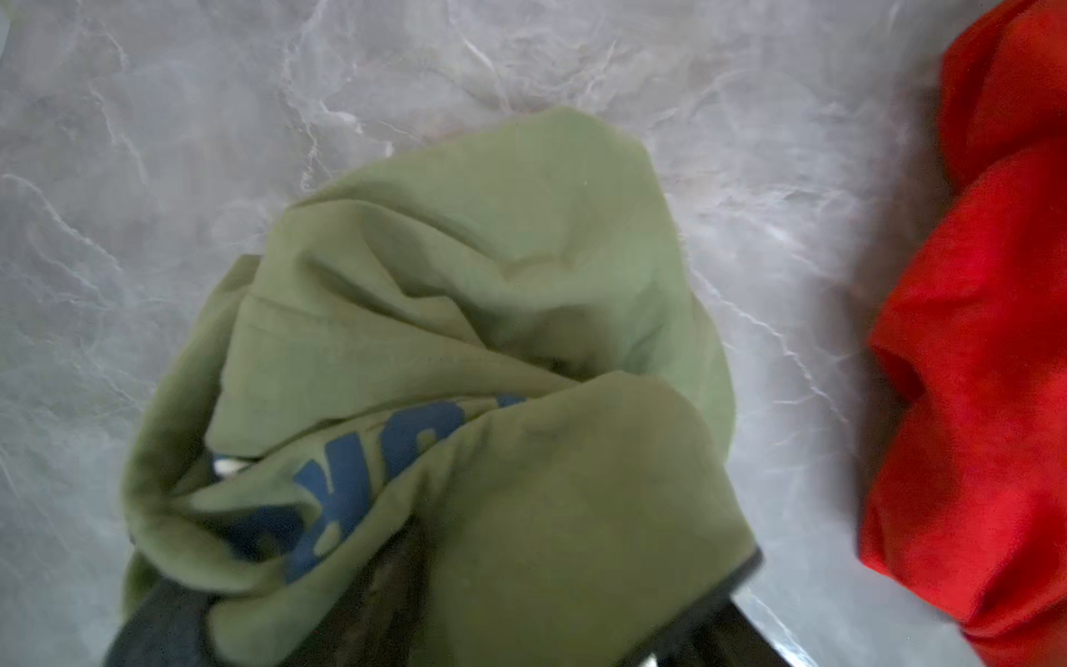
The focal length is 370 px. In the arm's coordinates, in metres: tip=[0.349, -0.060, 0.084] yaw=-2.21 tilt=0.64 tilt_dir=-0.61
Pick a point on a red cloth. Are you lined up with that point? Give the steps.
Red cloth: pixel (965, 517)
Spot straight below the gripper: (531, 483)
Gap right in the image ≈ 0.134 m
Gap up in the image ≈ 0.000 m
Image right, in the arm's axes = (cos(yaw), sin(yaw)) = (cos(-2.21), sin(-2.21)) = (-0.597, -0.803)
Image up, in the arm's axes = (-sin(yaw), cos(yaw)) = (0.803, -0.597)
Move = gap right * image right + gap up * image up = 0.134 * (-0.597, -0.803) + 0.000 * (0.803, -0.597) = (-0.080, -0.108) m
Target = tip + move = (0.349, -0.060) + (-0.080, -0.108) = (0.269, -0.168) m
Distance to move = sqrt((-0.080)^2 + (-0.108)^2) = 0.134 m
Lined up (within 0.02 m)? 0.134 >= 0.02, so no
